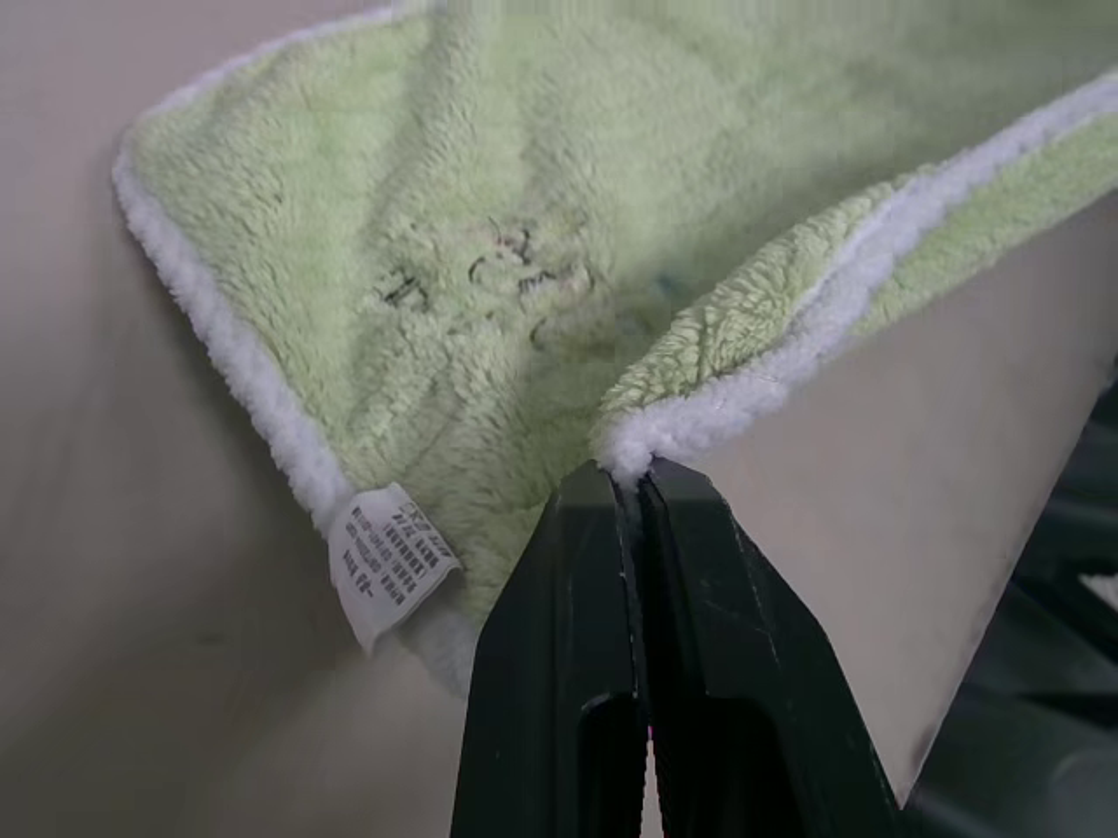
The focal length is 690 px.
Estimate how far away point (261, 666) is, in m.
0.123
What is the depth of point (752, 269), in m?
0.104
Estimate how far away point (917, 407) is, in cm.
20.3
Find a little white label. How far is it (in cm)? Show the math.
Location: (390, 556)
Endpoints: (339, 593), (425, 519)
Apparent size = sqrt((425 - 339)^2 + (593 - 519)^2) = 113 px
True size: about 1.9 cm
Depth = focal length * true size / apparent size = 690 * 1.9 / 113 = 11.6 cm
